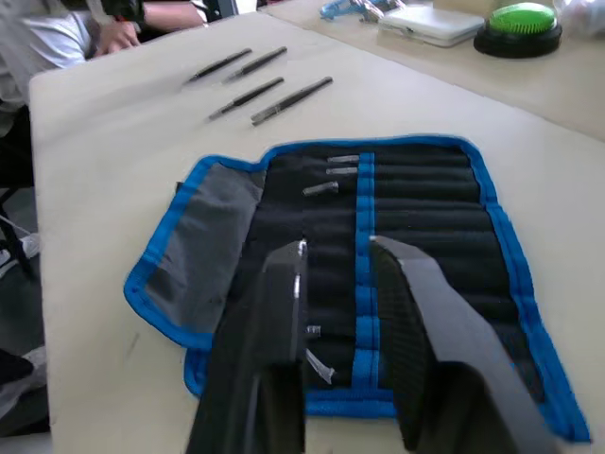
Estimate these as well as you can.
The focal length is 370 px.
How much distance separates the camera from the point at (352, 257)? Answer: 210 millimeters.
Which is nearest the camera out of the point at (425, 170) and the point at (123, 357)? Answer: The point at (123, 357).
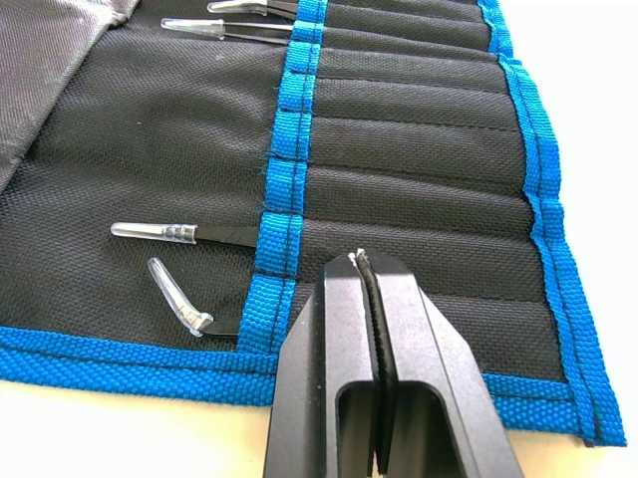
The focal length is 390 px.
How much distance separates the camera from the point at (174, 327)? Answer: 100 millimeters.
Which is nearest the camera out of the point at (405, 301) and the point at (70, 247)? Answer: The point at (405, 301).
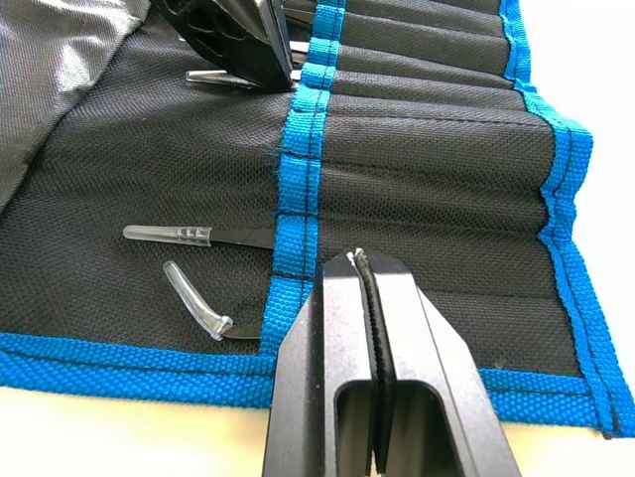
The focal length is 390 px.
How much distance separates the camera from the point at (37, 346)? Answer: 92 millimeters.
